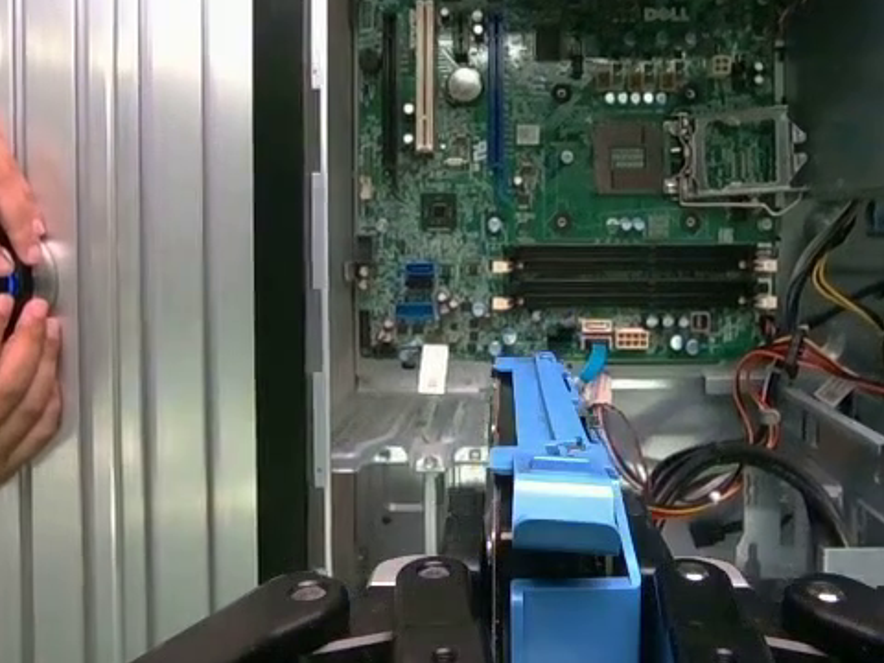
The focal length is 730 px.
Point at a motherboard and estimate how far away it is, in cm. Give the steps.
Pixel: (575, 153)
Endpoints: (359, 153), (795, 156)
Size in the image = √((795 − 359)² + (156 − 153)²) = 436 px
True size ≈ 24.6 cm
Depth = focal length × true size ÷ size in the image = 730 × 24.6 ÷ 436 = 41.2 cm
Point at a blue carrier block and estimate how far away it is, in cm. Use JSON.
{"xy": [571, 623], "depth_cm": 11.2}
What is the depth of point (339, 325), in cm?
40.4
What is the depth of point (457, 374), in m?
0.431
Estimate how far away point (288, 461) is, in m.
0.272
